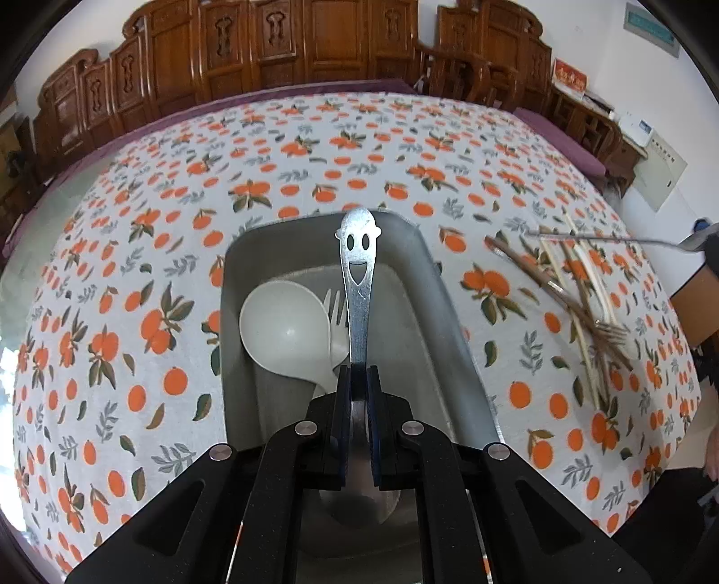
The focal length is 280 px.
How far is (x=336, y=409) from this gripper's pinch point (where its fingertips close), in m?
0.04

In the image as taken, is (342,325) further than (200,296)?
No

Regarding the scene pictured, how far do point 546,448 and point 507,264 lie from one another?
0.17 m

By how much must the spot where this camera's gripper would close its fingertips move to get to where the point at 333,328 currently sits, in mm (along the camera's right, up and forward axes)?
(-16, 21, 42)

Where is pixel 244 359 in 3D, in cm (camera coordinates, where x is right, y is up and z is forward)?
(-6.7, -3.1, 14.9)

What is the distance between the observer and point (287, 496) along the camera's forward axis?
51 millimetres

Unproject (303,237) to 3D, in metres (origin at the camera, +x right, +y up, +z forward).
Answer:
(-0.038, 0.045, 0.179)

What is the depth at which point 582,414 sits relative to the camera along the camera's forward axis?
0.518 ft

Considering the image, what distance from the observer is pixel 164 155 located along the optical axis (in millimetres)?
331

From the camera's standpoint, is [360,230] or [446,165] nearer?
[360,230]

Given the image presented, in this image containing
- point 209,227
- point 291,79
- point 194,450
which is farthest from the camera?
point 291,79

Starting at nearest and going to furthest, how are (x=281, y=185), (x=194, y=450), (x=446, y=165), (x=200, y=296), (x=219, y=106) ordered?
(x=194, y=450) < (x=200, y=296) < (x=281, y=185) < (x=446, y=165) < (x=219, y=106)

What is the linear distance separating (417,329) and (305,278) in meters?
0.09

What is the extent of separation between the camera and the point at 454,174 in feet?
0.99

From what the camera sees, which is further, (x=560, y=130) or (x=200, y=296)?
(x=560, y=130)

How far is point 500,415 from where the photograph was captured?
6.34 inches

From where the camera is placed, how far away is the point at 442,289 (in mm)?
151

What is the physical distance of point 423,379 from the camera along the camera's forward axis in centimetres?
17.2

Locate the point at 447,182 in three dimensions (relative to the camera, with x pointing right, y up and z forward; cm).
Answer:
(10.4, 14.6, 29.2)

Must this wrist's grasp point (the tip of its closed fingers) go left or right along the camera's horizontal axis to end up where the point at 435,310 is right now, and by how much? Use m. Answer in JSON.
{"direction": "right", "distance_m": 0.047}

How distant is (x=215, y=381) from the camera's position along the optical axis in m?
0.16

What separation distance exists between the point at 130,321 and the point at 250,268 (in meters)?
0.14

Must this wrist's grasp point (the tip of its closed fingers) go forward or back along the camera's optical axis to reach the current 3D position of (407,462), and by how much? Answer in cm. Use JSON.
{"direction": "back", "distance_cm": 6.2}

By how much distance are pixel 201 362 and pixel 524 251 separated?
30.5cm

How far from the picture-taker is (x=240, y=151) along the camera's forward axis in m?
0.32

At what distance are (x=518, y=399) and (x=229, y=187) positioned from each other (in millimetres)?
348

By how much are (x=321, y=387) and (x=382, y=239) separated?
10.8cm
